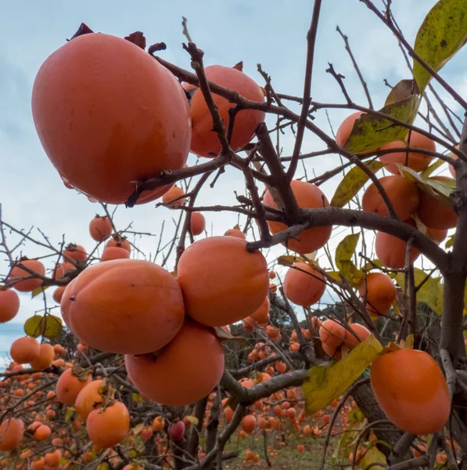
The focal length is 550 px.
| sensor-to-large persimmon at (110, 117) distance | 27.9cm. |
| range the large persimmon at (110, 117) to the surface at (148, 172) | 3.4cm. |
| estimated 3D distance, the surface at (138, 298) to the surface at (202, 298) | 4.3cm. |
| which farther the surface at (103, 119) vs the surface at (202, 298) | The surface at (202, 298). |
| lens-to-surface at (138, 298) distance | 35.5cm. |
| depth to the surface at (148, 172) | 29.1cm. |
